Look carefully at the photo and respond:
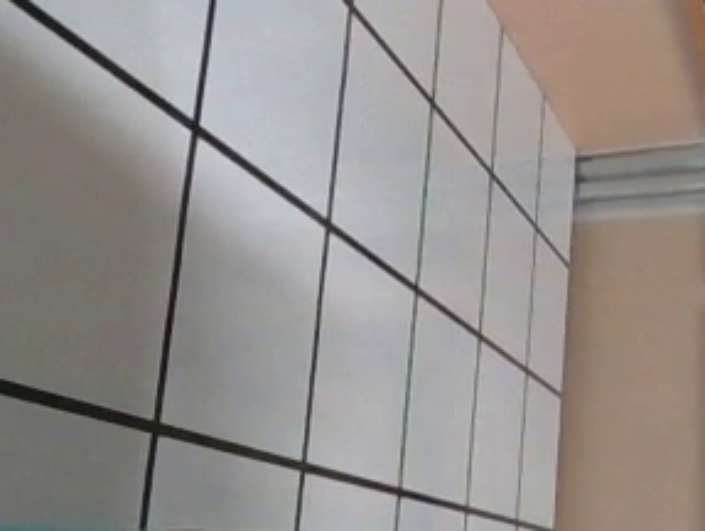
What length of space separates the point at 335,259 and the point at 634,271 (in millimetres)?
448

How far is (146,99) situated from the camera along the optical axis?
0.983 feet

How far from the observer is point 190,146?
320 millimetres

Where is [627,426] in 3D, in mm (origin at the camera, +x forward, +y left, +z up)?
(765, -204, -123)

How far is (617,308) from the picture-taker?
797 mm

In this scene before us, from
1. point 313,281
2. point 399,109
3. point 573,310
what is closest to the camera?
point 313,281

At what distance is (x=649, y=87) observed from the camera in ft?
2.311

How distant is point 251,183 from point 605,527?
504mm

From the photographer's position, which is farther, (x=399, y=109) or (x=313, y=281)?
(x=399, y=109)

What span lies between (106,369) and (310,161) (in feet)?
0.494

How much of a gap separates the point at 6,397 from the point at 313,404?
0.170 meters

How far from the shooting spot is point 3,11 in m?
0.245

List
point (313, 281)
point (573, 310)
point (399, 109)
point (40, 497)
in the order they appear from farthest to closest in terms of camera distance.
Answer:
point (573, 310)
point (399, 109)
point (313, 281)
point (40, 497)

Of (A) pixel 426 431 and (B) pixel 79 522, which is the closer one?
(B) pixel 79 522

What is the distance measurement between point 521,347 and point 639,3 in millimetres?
218

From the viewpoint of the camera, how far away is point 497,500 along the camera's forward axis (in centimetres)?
60.4

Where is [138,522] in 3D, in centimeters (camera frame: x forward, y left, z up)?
(28.5, 6.5, -7.8)

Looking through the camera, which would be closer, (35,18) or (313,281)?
(35,18)

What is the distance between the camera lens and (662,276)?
79.3 cm

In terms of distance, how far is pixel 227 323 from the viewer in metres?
0.336

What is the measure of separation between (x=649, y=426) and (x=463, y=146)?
31.4 cm

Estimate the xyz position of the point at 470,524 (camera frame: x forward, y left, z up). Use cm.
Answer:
(56.1, -6.6, -14.8)

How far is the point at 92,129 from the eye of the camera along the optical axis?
0.275 metres
